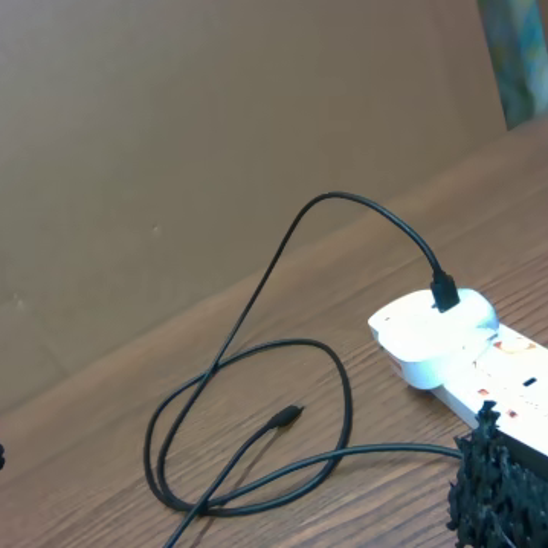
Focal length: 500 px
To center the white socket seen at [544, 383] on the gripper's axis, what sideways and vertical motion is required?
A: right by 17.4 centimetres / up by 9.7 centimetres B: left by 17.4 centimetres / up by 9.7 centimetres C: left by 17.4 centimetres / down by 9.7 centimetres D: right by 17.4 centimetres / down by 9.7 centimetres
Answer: D
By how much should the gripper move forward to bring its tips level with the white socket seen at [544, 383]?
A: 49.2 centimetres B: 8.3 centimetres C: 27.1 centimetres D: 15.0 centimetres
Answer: D
